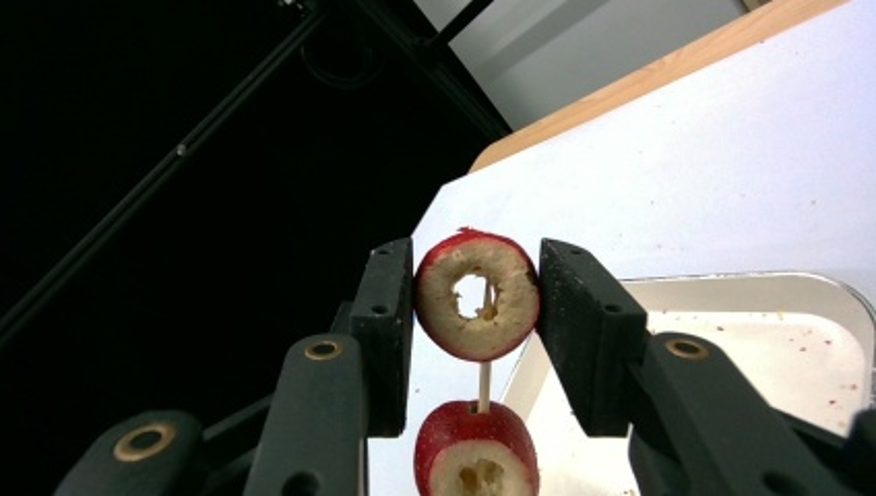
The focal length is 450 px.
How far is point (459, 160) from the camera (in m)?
1.51
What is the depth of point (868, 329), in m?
0.14
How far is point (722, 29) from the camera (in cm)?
38.5
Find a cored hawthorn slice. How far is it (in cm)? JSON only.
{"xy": [478, 253], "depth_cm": 8.7}
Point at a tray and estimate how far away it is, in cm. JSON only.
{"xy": [790, 319], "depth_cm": 17.4}
